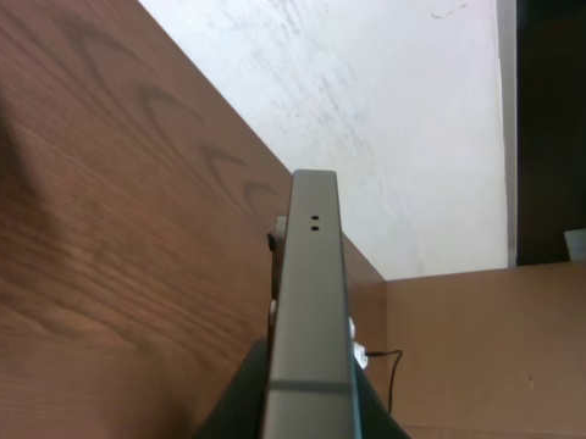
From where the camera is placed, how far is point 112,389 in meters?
0.34

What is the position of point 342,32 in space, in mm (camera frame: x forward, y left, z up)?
(459, -58, 218)

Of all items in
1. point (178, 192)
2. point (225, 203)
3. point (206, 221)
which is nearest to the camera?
point (178, 192)

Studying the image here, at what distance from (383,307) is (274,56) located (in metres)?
0.90

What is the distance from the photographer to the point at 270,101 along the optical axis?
569 mm

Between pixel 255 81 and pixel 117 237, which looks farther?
pixel 255 81

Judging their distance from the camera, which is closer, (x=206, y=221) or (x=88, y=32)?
(x=88, y=32)

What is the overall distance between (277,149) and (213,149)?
0.559ft

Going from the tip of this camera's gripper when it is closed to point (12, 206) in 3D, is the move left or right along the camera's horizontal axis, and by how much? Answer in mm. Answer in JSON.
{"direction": "left", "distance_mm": 204}

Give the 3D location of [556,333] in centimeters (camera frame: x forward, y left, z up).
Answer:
(97.6, -66.3, -28.8)

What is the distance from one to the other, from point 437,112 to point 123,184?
17.07 inches

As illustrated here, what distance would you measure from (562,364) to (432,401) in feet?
1.08

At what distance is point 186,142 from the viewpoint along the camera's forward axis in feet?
1.56

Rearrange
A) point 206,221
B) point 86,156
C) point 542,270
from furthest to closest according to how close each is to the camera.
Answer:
point 542,270
point 206,221
point 86,156

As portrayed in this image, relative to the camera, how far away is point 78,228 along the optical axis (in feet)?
1.09

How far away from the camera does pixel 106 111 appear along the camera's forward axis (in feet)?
1.24

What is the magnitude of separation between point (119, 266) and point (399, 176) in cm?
52.2

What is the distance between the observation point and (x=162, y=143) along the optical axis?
439 mm

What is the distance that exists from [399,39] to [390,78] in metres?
0.06

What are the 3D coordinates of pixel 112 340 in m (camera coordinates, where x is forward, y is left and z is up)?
(0.347, 0.157, -0.106)

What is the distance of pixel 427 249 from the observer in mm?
1022

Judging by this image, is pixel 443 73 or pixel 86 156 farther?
pixel 443 73

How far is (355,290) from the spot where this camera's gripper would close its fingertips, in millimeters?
907

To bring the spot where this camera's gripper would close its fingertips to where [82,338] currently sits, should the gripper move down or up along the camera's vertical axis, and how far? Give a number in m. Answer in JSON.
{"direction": "down", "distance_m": 0.062}

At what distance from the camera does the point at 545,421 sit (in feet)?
3.00

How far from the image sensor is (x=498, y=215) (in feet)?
2.76

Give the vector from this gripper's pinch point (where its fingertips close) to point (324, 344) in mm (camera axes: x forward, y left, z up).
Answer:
(-22, -5, 11)
